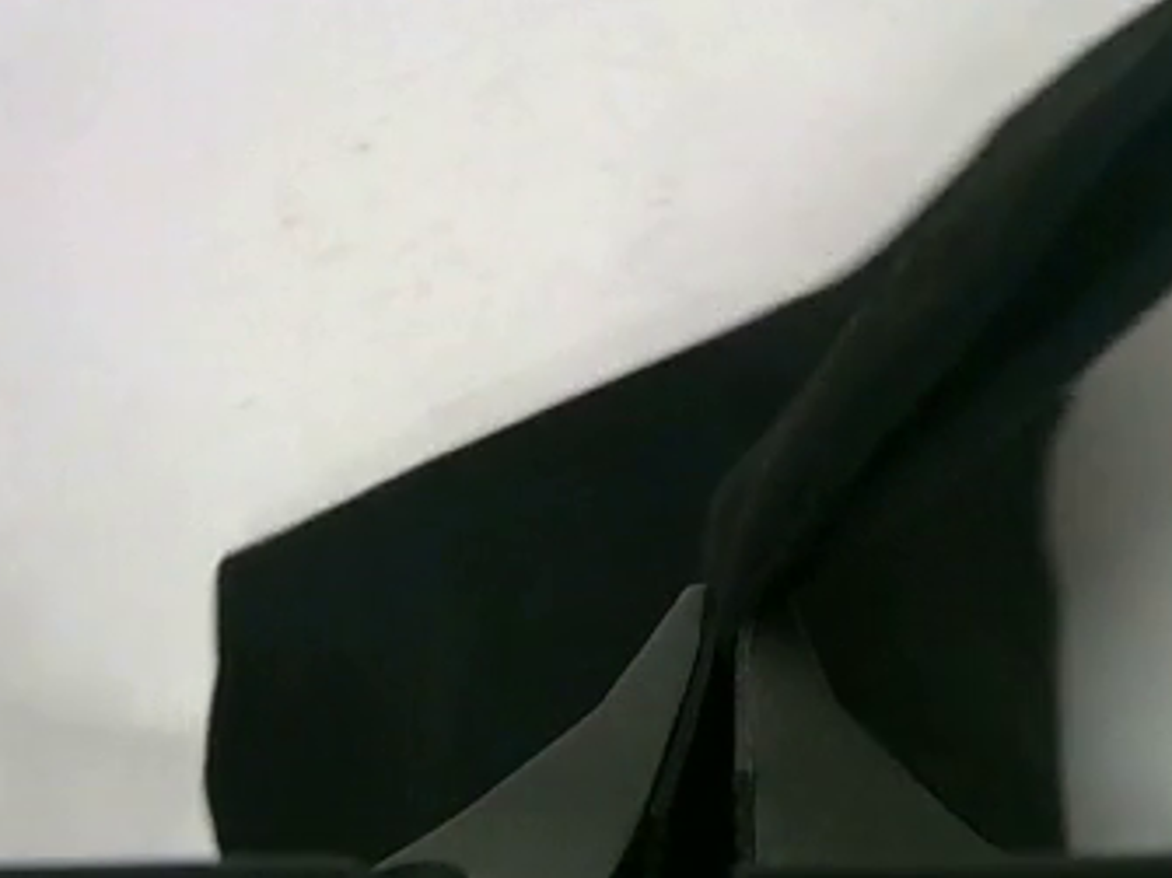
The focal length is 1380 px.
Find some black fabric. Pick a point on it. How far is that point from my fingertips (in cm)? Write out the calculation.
Where the fingertips would meet: at (736, 614), depth ≈ 14.9 cm
Black fabric: at (834, 456), depth ≈ 16.3 cm
Ahead = object depth − fingertip depth = 16.3 − 14.9 = 1.4 cm
Right of the fingertips ≈ 1.1 cm
Down from the fingertips ≈ -1.7 cm
Distance = √(ahead² + right² + down²) = √(1.4² + 1.1² + (-1.7)²) = 2.5 cm
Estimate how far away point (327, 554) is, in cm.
43.3
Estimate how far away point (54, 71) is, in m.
0.584
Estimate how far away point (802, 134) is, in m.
0.340
